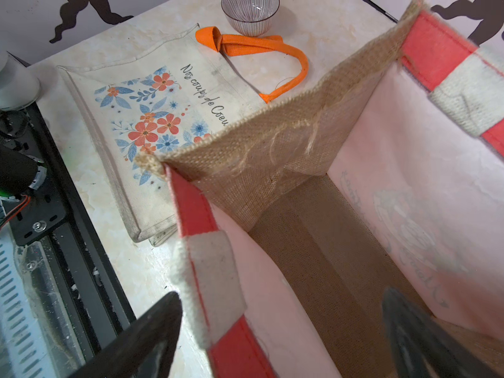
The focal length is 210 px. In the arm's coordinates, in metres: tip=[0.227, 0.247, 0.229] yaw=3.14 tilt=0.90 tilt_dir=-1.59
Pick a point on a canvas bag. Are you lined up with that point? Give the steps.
Canvas bag: pixel (324, 230)
Spot straight below the gripper: (279, 293)
Error right in the image ≈ 0.067 m
Error up in the image ≈ 0.081 m
Image right, in the arm's axes = (cos(yaw), sin(yaw)) = (cos(3.14), sin(3.14)) = (-1.000, 0.002)
Image up, in the arm's axes = (-sin(yaw), cos(yaw)) = (-0.002, -1.000)
Move = error right * image right + error up * image up = 0.067 * (-1.000, 0.002) + 0.081 * (-0.002, -1.000) = (-0.067, -0.081) m
Target = tip + move = (0.227, 0.247) + (-0.067, -0.081) = (0.160, 0.166) m
Distance to move = sqrt((-0.067)^2 + (-0.081)^2) = 0.105 m
Lined up (within 0.02 m)? 0.105 >= 0.02, so no
